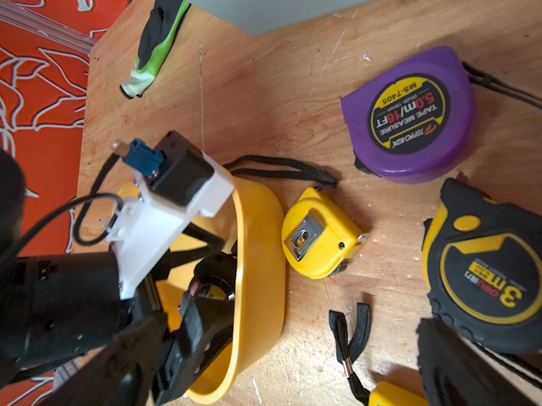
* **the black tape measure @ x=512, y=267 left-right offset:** Right by 9 centimeters.
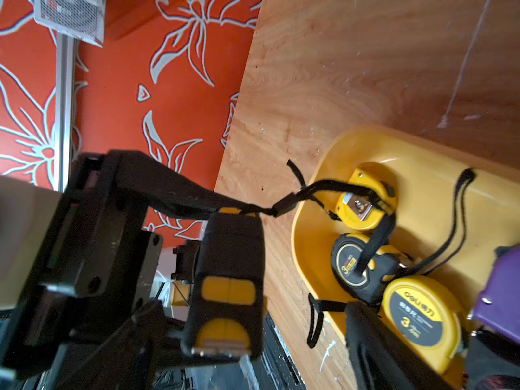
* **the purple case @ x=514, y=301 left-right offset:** Right by 15 centimeters.
